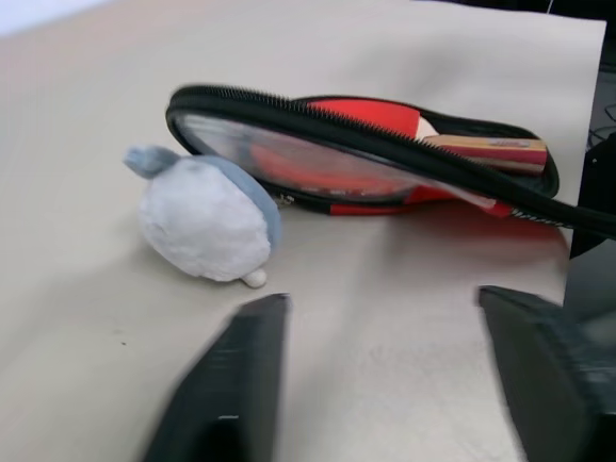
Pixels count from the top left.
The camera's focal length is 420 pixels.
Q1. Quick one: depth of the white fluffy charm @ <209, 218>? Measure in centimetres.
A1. Estimated at 19.4 centimetres.

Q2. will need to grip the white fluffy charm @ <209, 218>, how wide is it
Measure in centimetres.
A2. Something like 6.8 centimetres.

